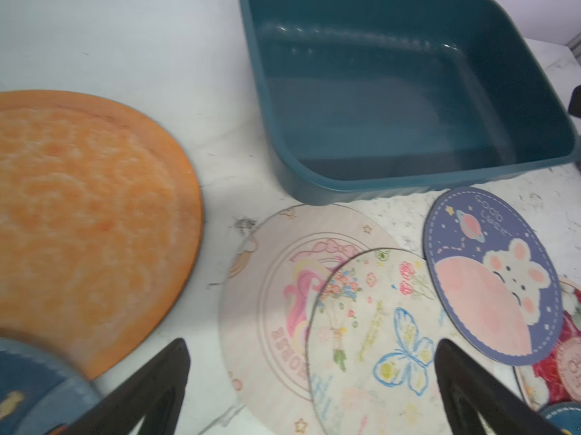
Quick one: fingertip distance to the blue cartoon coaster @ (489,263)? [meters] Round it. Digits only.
0.26
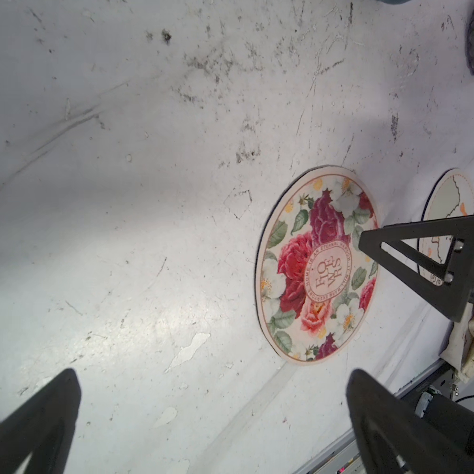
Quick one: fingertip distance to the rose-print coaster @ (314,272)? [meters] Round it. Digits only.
0.18
